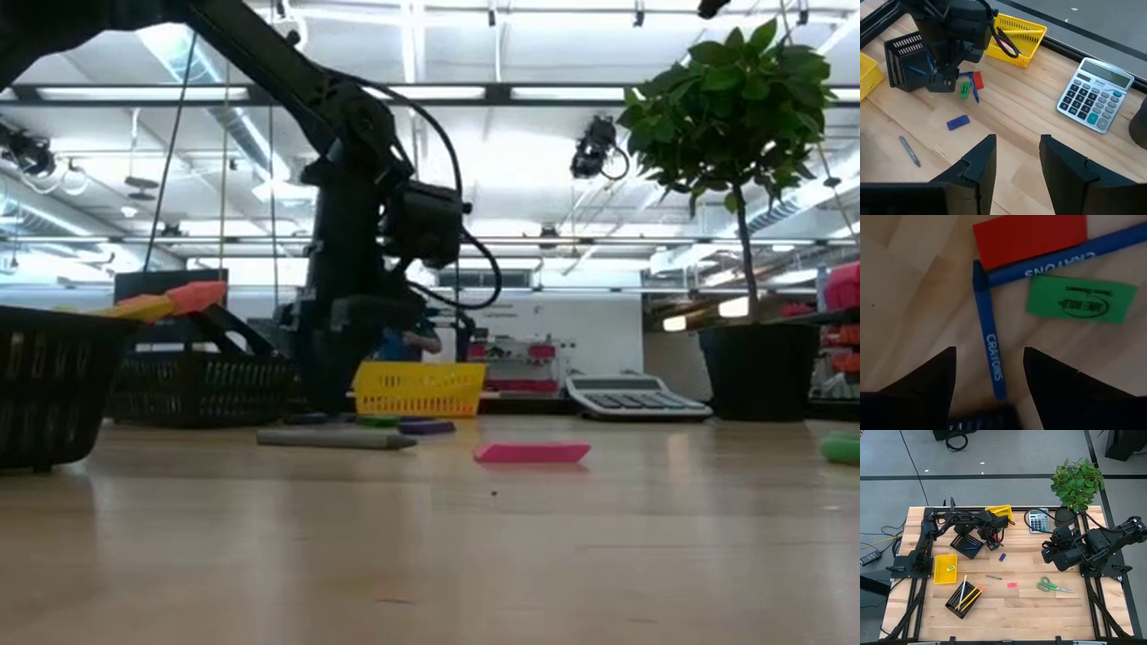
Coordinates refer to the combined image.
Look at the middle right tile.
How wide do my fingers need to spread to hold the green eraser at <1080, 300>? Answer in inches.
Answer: approximately 0.8 in
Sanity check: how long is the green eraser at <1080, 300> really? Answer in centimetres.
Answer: approximately 4.9 cm
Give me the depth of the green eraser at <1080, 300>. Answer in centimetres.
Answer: approximately 9.5 cm
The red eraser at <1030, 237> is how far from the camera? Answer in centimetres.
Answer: approximately 8.4 cm
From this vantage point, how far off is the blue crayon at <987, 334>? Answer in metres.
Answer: approximately 0.107 m
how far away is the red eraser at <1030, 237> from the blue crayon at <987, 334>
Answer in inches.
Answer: approximately 2.1 in
